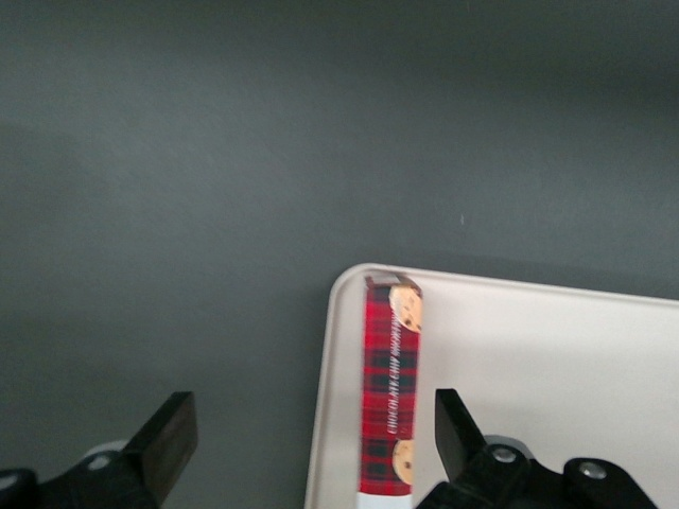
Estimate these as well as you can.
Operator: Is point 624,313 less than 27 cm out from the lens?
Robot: No
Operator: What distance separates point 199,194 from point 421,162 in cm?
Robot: 18.4 cm
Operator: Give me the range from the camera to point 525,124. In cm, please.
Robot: 34.0 cm
